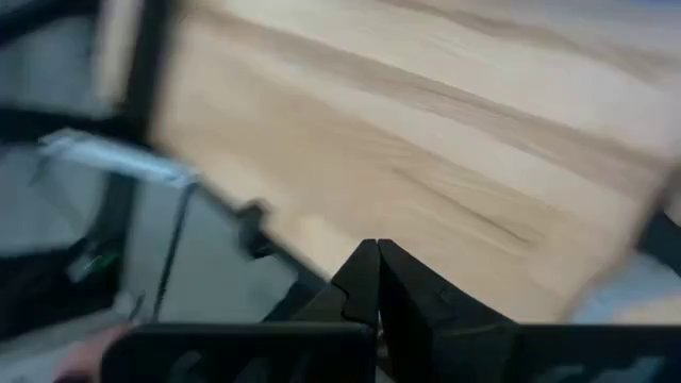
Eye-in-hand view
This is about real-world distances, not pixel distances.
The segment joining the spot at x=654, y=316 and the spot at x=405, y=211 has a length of 15.1 cm.
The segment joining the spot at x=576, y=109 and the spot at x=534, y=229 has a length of 7.4 cm.
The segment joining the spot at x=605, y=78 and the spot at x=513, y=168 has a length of 6.7 cm.
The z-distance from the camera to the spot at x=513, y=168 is 21.7 cm.
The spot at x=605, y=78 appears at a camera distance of 18.9 cm.
